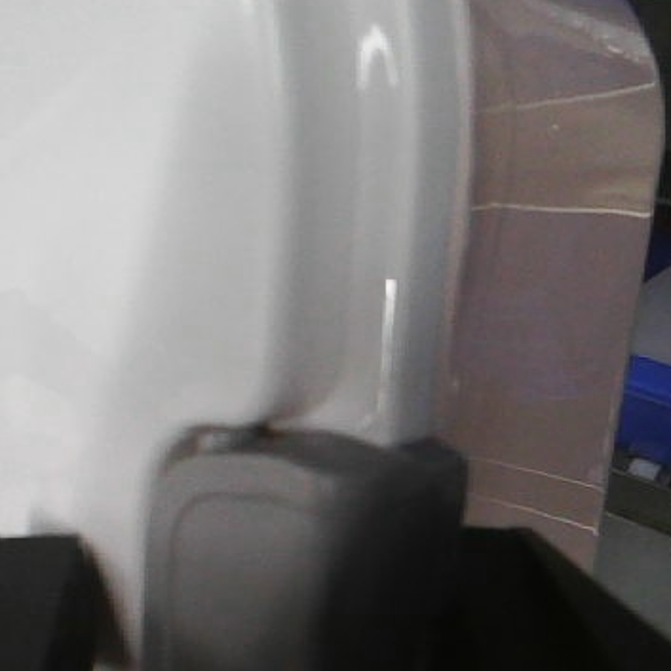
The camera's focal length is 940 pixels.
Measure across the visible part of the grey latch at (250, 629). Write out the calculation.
True size ≈ 2.9 cm
Edges: (143, 624), (431, 638)
Size in the image = √((431 - 143)² + (638 - 624)²) = 288 px
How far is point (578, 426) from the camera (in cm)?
17.8
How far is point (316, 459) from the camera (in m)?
0.085
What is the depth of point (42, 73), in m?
0.102
